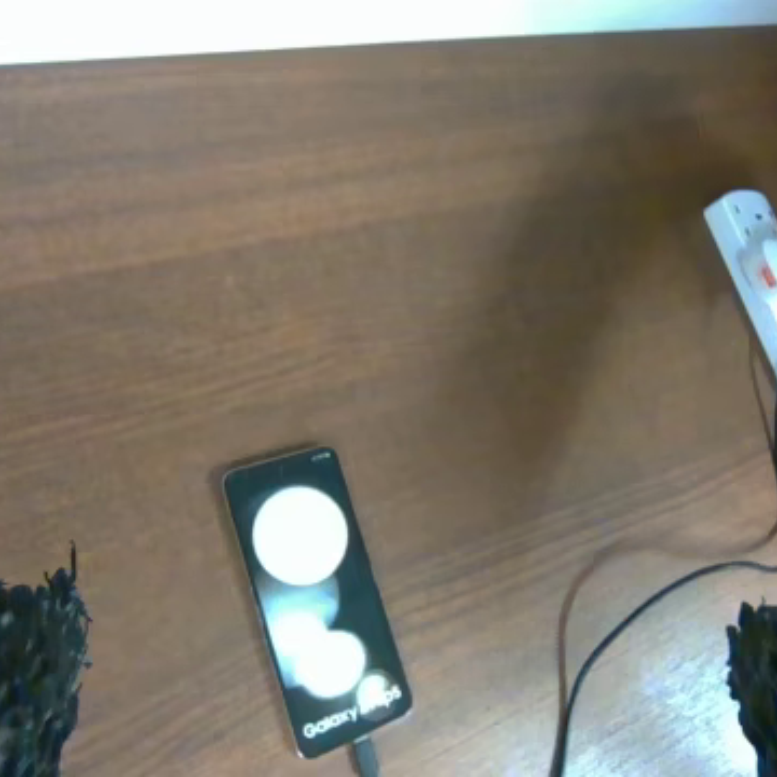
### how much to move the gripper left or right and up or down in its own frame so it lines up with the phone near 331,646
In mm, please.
It's 52 mm to the left and 236 mm down in the gripper's frame.

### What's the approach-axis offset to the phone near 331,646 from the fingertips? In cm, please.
I'd say 22.4 cm.

